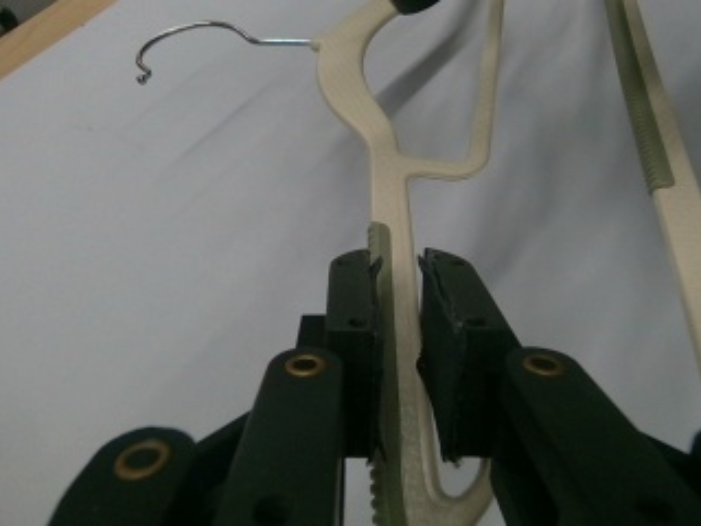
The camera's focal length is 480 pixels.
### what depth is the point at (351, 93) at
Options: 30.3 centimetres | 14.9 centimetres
14.9 centimetres

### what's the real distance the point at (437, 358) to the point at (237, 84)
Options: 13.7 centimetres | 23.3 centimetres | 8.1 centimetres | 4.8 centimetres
23.3 centimetres

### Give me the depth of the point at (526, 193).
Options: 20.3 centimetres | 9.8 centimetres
20.3 centimetres

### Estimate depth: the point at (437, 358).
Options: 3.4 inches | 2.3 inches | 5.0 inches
3.4 inches

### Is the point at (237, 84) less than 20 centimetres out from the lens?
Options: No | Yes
No

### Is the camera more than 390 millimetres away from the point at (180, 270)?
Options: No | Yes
No

